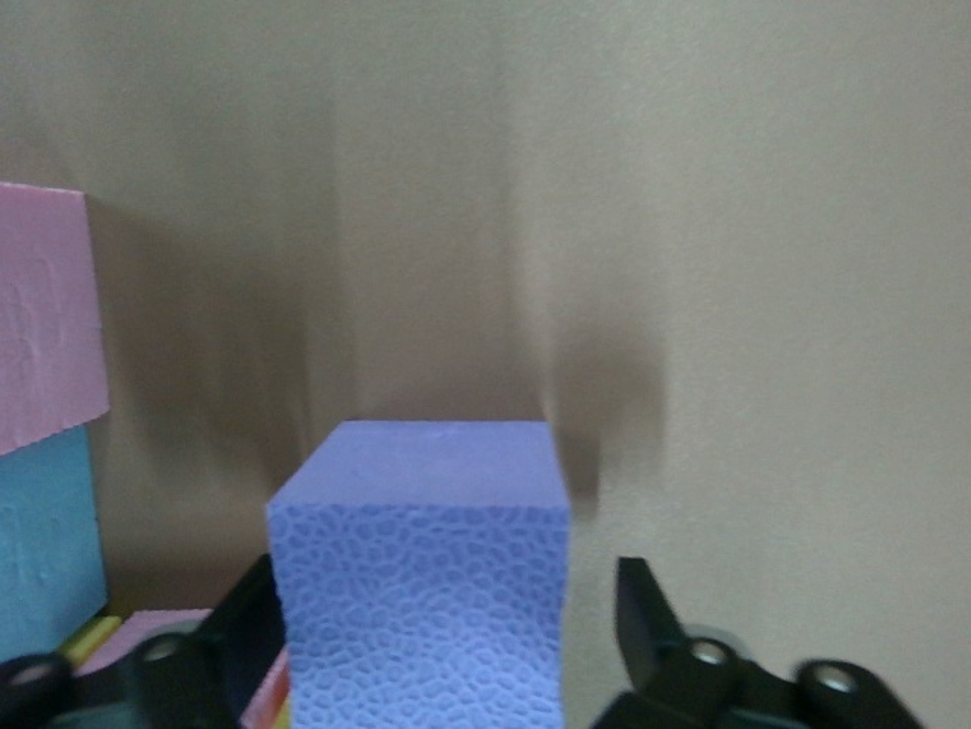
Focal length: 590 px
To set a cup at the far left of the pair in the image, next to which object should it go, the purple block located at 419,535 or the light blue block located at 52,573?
the light blue block
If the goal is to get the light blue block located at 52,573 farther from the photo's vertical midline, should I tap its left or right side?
right
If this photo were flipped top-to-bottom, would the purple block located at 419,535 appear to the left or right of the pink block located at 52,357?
right
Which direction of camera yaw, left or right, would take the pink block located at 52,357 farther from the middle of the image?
right
